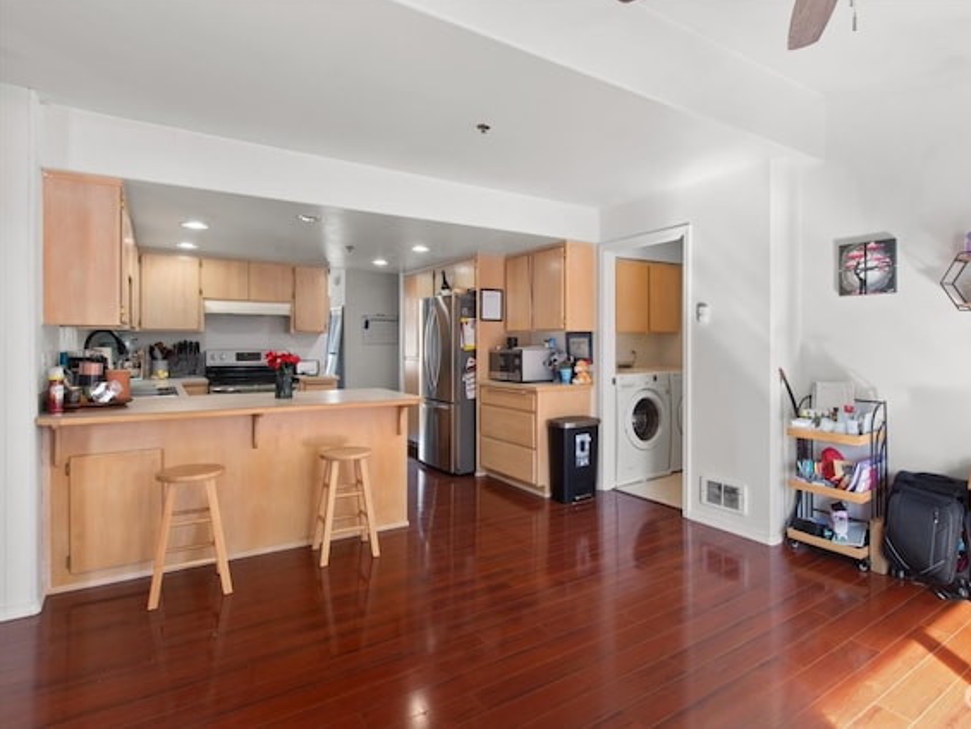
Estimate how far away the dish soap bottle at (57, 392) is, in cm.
269.5
